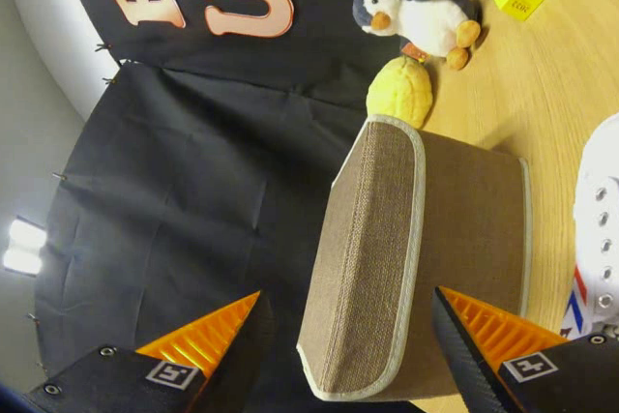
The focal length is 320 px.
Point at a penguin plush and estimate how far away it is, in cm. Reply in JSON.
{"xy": [417, 19], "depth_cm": 46.3}
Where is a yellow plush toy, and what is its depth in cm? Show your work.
Location: (400, 92)
Opposite edges: (373, 81), (434, 98)
Span in the image = √((434 − 373)² + (98 − 81)²) = 63 px
Real span ≈ 12.4 cm
Distance = focal length × real span ÷ span in the image = 320 × 12.4 ÷ 63 = 63.0 cm
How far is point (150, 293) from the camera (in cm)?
85.6
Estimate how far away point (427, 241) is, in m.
0.24
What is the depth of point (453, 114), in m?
0.52
